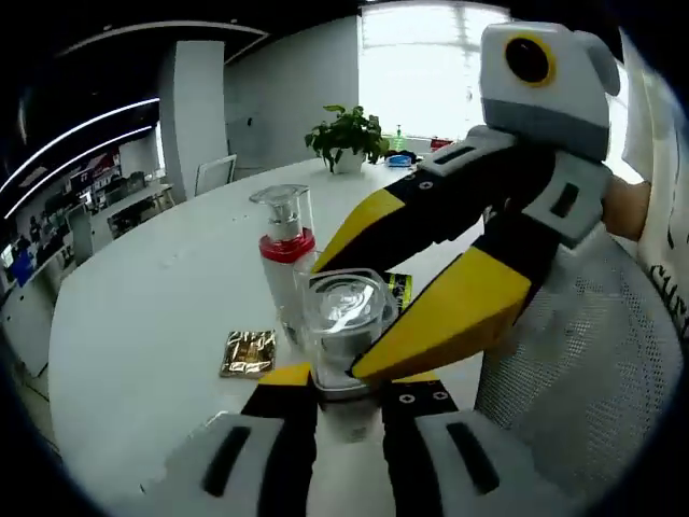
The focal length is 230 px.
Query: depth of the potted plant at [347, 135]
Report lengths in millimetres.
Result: 875 millimetres
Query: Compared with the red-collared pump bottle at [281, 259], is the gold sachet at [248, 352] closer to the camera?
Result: no
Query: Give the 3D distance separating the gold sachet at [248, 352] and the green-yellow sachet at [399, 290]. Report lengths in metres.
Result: 0.211 metres
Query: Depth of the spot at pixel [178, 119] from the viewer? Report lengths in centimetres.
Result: 165.0 centimetres
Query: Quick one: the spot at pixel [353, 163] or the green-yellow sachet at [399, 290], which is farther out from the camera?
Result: the spot at pixel [353, 163]
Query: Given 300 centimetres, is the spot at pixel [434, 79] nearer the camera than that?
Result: yes
